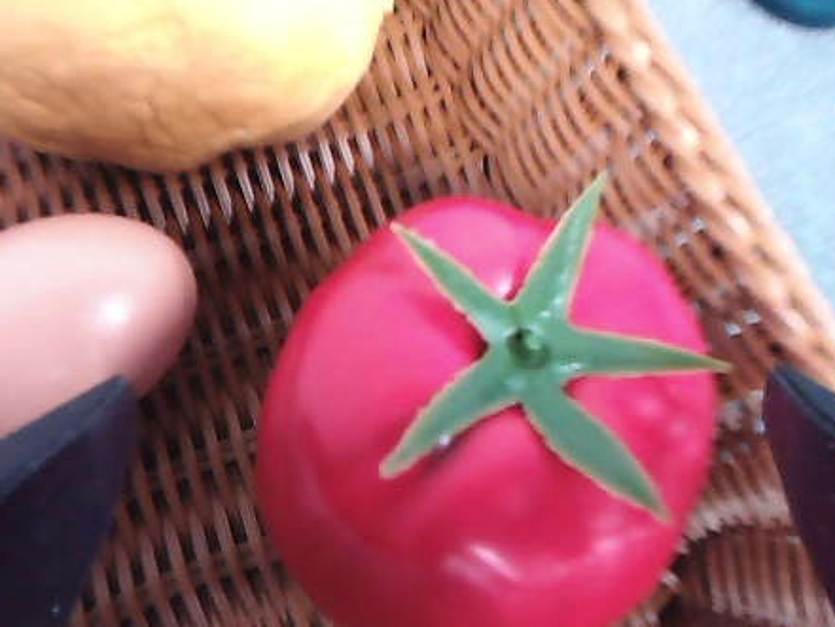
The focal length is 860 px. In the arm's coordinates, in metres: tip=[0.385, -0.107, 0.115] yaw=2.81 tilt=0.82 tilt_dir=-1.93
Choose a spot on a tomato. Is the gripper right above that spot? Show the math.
Tomato: at (478, 489)
Spot straight below the gripper: (459, 402)
Offset right in the picture ≈ 0.002 m
Offset up in the picture ≈ -0.012 m
Picture right, in the arm's axes = (cos(yaw), sin(yaw)) = (cos(2.81), sin(2.81)) = (-0.946, 0.326)
Picture up, in the arm's axes = (-sin(yaw), cos(yaw)) = (-0.326, -0.946)
Move = offset right × picture right + offset up × picture up = 0.002 × (-0.946, 0.326) + (-0.012) × (-0.326, -0.946) = (0.002, 0.012) m
Target = tip + move = (0.385, -0.107) + (0.002, 0.012) = (0.387, -0.095) m
Distance to move = √(0.002² + 0.012²) = 0.012 m
Lined up (within 0.02 m)? 0.012 < 0.02, so yes
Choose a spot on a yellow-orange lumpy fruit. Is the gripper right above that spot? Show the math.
Yellow-orange lumpy fruit: at (146, 8)
Spot straight below the gripper: (459, 402)
Offset right in the picture ≈ -0.060 m
Offset up in the picture ≈ 0.078 m
Picture right, in the arm's axes = (cos(yaw), sin(yaw)) = (cos(2.81), sin(2.81)) = (-0.946, 0.326)
Picture up, in the arm's axes = (-sin(yaw), cos(yaw)) = (-0.326, -0.946)
Move = offset right × picture right + offset up × picture up = -0.060 × (-0.946, 0.326) + 0.078 × (-0.326, -0.946) = (0.031, -0.093) m
Target = tip + move = (0.385, -0.107) + (0.031, -0.093) = (0.416, -0.200) m
Distance to move = √(0.031² + (-0.093)²) = 0.098 m
Lined up (within 0.02 m)? 0.098 ≥ 0.02, so no
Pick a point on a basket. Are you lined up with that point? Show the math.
Basket: at (629, 55)
Spot straight below the gripper: (459, 402)
Offset right in the picture ≈ 0.036 m
Offset up in the picture ≈ 0.075 m
Picture right, in the arm's axes = (cos(yaw), sin(yaw)) = (cos(2.81), sin(2.81)) = (-0.946, 0.326)
Picture up, in the arm's axes = (-sin(yaw), cos(yaw)) = (-0.326, -0.946)
Move = offset right × picture right + offset up × picture up = 0.036 × (-0.946, 0.326) + 0.075 × (-0.326, -0.946) = (-0.059, -0.059) m
Target = tip + move = (0.385, -0.107) + (-0.059, -0.059) = (0.326, -0.166) m
Distance to move = √((-0.059)² + (-0.059)²) = 0.083 m
Lined up (within 0.02 m)? 0.083 ≥ 0.02, so no
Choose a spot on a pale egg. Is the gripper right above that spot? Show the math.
Pale egg: at (33, 330)
Spot straight below the gripper: (459, 402)
Offset right in the picture ≈ -0.079 m
Offset up in the picture ≈ 0.020 m
Picture right, in the arm's axes = (cos(yaw), sin(yaw)) = (cos(2.81), sin(2.81)) = (-0.946, 0.326)
Picture up, in the arm's axes = (-sin(yaw), cos(yaw)) = (-0.326, -0.946)
Move = offset right × picture right + offset up × picture up = -0.079 × (-0.946, 0.326) + 0.020 × (-0.326, -0.946) = (0.068, -0.045) m
Target = tip + move = (0.385, -0.107) + (0.068, -0.045) = (0.453, -0.152) m
Distance to move = √(0.068² + (-0.045)²) = 0.082 m
Lined up (within 0.02 m)? 0.082 ≥ 0.02, so no
